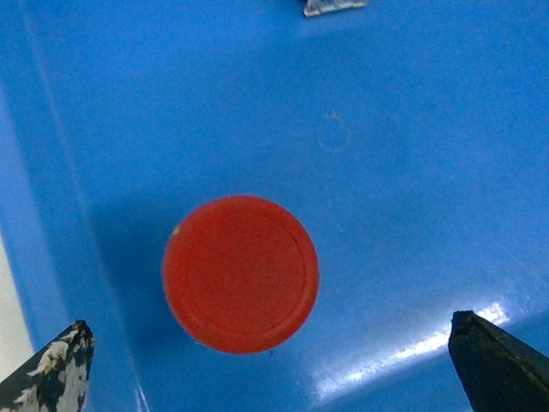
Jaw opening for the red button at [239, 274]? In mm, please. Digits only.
38

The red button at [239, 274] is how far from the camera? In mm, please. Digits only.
106

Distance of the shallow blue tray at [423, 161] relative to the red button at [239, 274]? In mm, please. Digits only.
136

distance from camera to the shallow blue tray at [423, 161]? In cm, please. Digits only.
20.1

